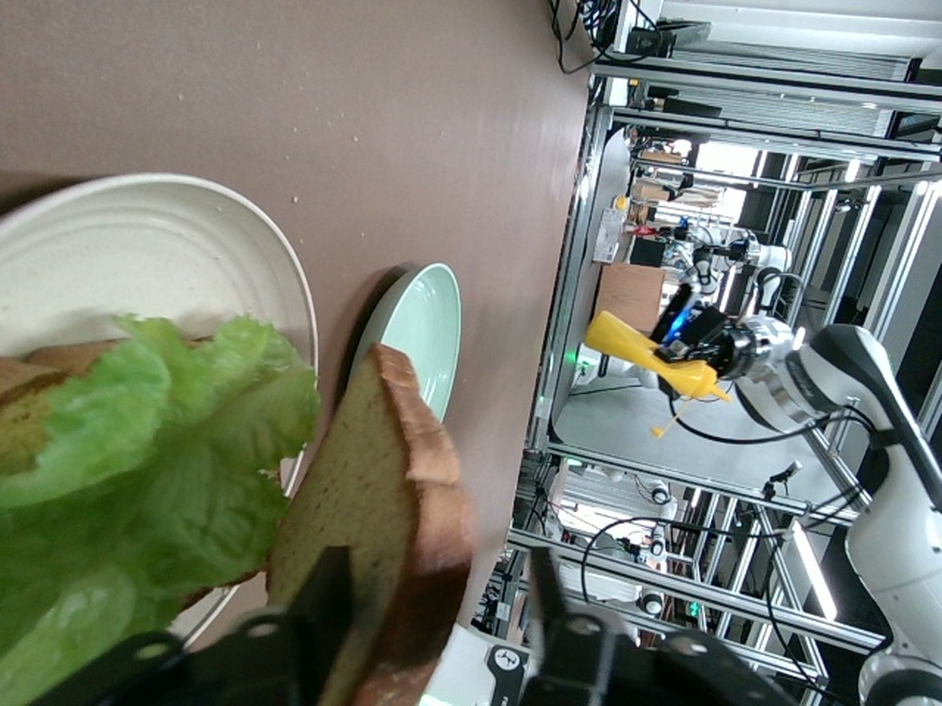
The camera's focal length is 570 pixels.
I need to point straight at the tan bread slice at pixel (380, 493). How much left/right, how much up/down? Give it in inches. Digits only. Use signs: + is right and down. [-0.6, -1.0]
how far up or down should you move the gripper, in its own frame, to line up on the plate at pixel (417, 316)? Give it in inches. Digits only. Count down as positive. -2.7
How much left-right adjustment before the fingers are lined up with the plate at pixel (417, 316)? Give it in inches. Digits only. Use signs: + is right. -1.6
